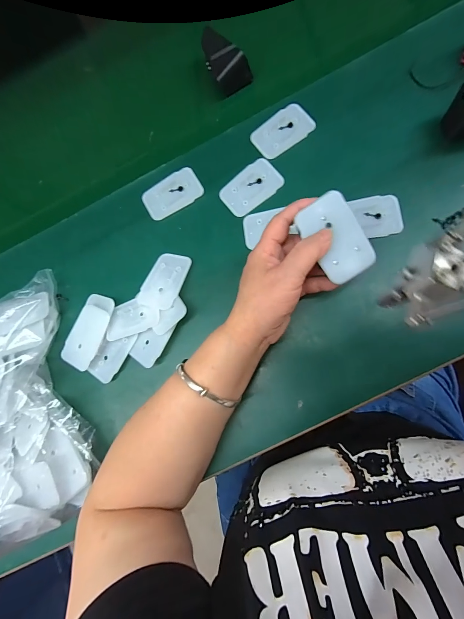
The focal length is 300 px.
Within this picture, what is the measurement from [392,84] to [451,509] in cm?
42.5

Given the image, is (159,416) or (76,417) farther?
(76,417)

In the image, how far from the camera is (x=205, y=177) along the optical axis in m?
0.357

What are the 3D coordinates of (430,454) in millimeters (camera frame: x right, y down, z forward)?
(157, 115, 236)

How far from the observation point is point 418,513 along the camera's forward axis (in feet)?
0.692

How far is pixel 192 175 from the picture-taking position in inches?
14.13

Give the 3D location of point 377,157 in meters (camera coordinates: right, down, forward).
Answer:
(0.168, -0.175, 0.344)

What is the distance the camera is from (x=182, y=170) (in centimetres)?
36.1

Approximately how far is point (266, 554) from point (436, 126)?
43.8 cm

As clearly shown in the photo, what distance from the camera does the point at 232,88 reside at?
36.7 cm

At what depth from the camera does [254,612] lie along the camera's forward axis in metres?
0.167

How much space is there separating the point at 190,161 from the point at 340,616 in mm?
416

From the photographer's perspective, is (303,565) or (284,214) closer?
(303,565)

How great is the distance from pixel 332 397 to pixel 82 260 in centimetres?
33.0

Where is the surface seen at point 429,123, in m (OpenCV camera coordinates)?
(0.222, -0.208, 0.335)

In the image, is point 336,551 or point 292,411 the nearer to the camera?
point 336,551

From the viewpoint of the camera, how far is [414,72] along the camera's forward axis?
0.345m

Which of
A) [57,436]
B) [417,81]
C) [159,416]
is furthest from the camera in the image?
[417,81]

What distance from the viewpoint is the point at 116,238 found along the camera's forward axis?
365mm

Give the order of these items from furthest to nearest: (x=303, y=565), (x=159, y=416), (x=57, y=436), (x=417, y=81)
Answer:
(x=417, y=81)
(x=57, y=436)
(x=159, y=416)
(x=303, y=565)

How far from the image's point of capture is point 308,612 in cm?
16.4

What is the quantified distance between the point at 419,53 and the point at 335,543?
500 mm

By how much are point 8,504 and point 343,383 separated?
349 mm
